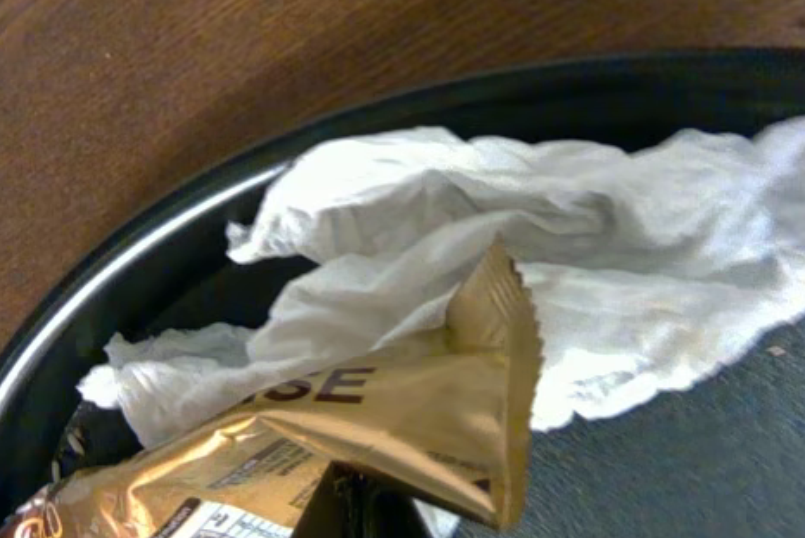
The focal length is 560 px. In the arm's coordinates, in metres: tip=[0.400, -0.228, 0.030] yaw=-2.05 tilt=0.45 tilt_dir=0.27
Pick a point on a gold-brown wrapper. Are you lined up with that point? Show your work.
Gold-brown wrapper: pixel (413, 412)
Where the gripper would land: (409, 413)
Offset right in the image ≈ 0.012 m
Offset up in the image ≈ 0.019 m
Image right, in the arm's axes = (cos(yaw), sin(yaw)) = (cos(-2.05), sin(-2.05)) = (-0.461, -0.887)
Image up, in the arm's axes = (-sin(yaw), cos(yaw)) = (0.887, -0.461)
Move = offset right × image right + offset up × image up = 0.012 × (-0.461, -0.887) + 0.019 × (0.887, -0.461) = (0.011, -0.019) m
Goal = tip + move = (0.400, -0.228) + (0.011, -0.019) = (0.411, -0.247) m
Distance to move = √(0.011² + (-0.019)²) = 0.022 m
Lined up (within 0.02 m)? 0.022 ≥ 0.02, so no
